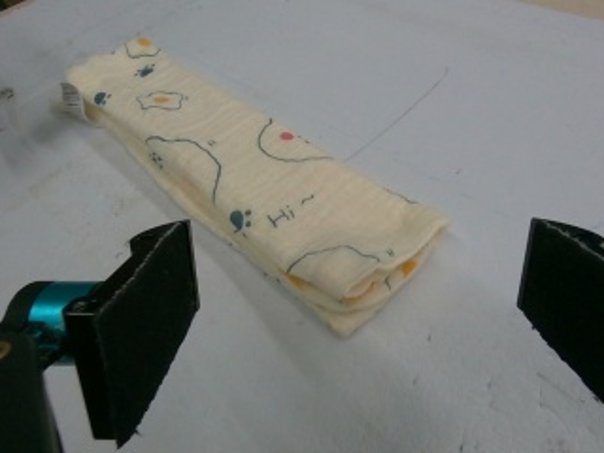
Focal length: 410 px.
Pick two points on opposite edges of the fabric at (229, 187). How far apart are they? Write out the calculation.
Real size ~ 7.0 cm
Edges: (202, 222), (280, 124)
Size in pixels = sqrt((280 - 202)**2 + (222 - 124)**2) = 125 px
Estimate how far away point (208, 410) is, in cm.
16.5
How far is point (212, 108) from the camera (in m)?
0.255
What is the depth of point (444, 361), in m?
0.166
